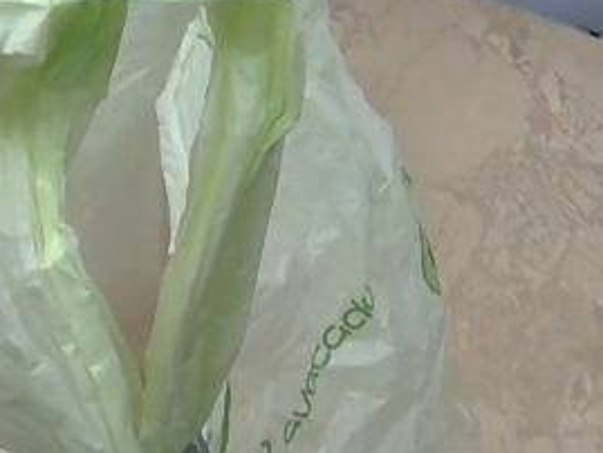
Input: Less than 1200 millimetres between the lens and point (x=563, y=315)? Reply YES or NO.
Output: YES
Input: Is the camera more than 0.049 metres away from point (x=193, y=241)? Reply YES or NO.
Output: YES
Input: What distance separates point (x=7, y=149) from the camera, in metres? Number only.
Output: 0.07
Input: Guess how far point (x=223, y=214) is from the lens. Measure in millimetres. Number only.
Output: 86
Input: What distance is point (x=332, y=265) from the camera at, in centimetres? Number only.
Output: 32
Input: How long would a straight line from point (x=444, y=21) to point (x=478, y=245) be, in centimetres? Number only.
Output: 22
